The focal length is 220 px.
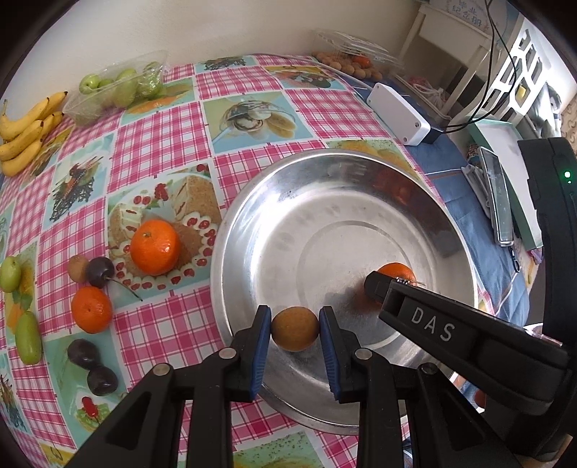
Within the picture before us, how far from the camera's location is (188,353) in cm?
13.4

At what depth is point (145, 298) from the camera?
0.141m

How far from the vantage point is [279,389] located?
11.4 cm

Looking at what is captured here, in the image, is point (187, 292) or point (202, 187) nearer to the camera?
point (187, 292)

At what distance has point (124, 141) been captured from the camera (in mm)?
188

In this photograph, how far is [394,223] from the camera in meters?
0.203

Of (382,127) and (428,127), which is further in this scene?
(382,127)

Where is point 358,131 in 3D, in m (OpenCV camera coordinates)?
(0.087, -0.161, 0.252)

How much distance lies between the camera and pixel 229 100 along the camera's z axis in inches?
9.23

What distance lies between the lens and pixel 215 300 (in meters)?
0.121

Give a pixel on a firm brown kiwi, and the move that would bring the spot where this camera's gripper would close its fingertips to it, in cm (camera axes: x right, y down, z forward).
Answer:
(295, 328), offset (0.2, 0.3, -2.3)

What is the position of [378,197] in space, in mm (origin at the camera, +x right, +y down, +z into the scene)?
(87, -57, 207)

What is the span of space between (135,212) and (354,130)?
27.0 cm

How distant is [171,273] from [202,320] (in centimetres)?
4.4

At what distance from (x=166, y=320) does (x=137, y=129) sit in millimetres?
238

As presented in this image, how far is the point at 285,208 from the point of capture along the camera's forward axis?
0.182m

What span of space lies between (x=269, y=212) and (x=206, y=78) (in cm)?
29.4
